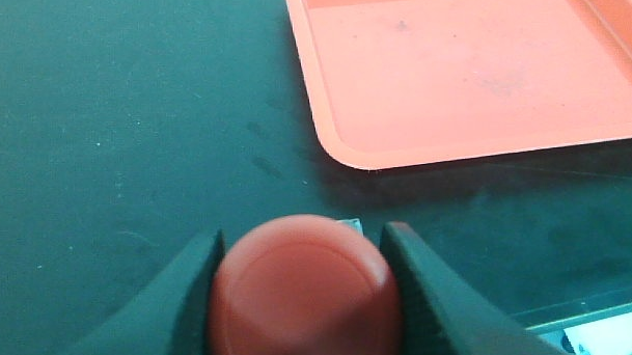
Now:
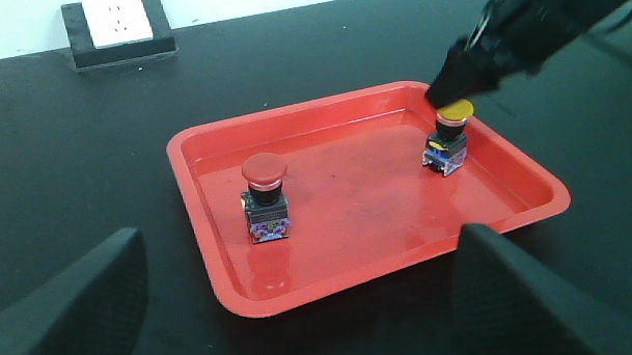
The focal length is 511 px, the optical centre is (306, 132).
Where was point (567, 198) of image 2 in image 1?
out of view
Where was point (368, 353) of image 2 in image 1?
[460, 225]
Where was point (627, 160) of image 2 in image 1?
out of view
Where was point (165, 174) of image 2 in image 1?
[275, 1]
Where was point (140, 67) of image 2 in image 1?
out of view
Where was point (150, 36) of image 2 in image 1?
out of view
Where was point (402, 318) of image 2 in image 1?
[502, 199]
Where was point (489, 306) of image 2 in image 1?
on the gripper
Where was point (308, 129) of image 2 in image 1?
out of view
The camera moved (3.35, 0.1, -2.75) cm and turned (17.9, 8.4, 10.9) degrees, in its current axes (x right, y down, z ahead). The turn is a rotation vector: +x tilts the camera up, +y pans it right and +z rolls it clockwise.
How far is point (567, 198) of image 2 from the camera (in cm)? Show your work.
Same point in image 1: out of view, so can't triangulate
Depth ≈ 46.6 cm
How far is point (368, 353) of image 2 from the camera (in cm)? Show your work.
Same point in image 1: (460, 225)
Lens distortion: small
Without the rotation = (460, 225) rotated by (-17.9, -8.4, -10.9) degrees = (424, 371)
Shift in x = 424 − 368 = 56 px
Pixels from centre = 424 − 306 = 118 px
Depth = (focal length × move right − pixels from centre × move ahead) ÷ shift = (511 × 3.35 − 118 × (-2.75)) ÷ 56 = (1711.85 − (-324.5)) ÷ 56 = 2036.35 ÷ 56 = 36.4 cm
